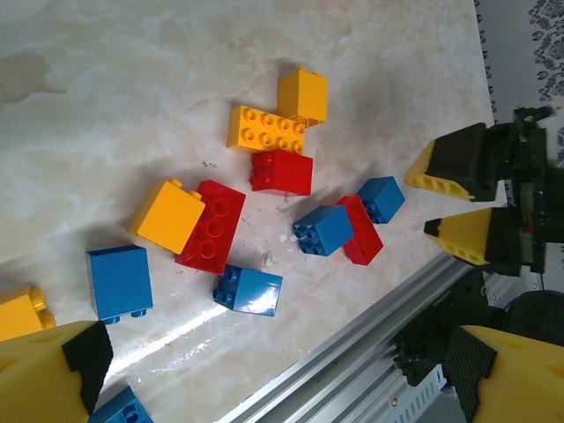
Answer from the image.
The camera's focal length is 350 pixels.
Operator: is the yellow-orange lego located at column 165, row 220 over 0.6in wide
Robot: Yes.
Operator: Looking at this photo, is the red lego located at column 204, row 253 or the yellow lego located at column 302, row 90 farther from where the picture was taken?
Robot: The yellow lego.
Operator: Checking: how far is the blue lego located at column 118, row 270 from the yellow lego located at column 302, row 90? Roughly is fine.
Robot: 8in.
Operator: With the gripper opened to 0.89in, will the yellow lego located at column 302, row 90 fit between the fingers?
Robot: No.
